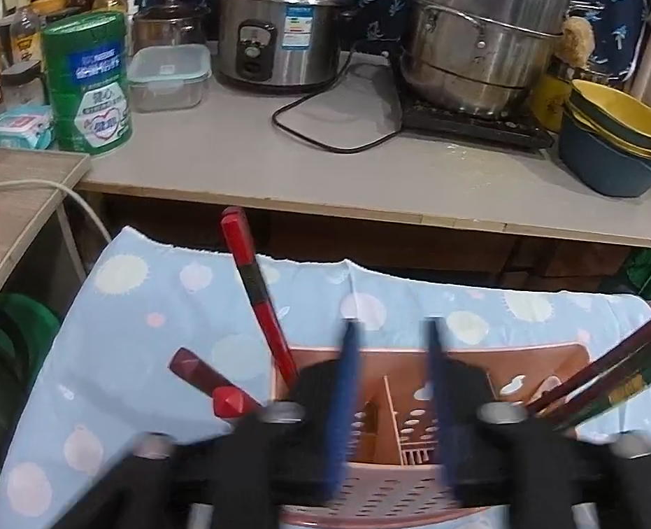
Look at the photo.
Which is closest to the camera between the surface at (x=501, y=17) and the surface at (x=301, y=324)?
surface at (x=301, y=324)
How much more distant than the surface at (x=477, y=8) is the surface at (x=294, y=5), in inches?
3.5
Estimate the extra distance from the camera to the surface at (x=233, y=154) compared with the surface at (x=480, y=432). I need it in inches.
19.8
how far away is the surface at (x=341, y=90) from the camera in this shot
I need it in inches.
31.1
